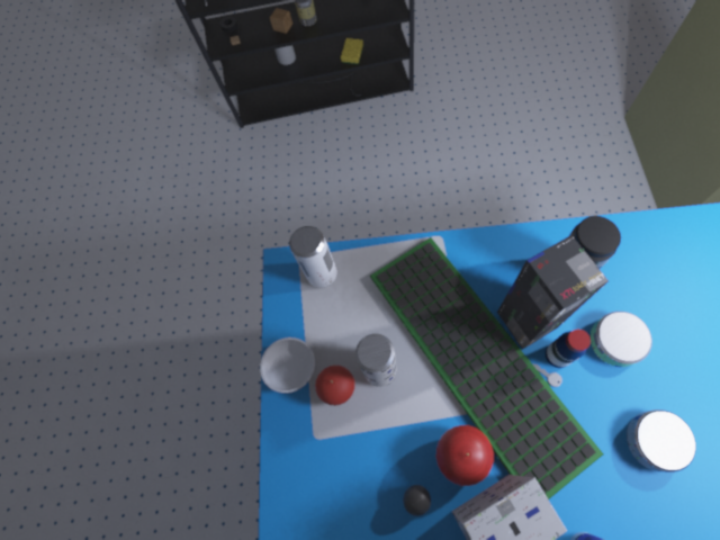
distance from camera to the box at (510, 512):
511 mm
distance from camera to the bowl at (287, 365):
756 mm
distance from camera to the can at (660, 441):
622 mm
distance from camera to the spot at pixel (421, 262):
787 mm
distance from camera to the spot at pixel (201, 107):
2163 mm
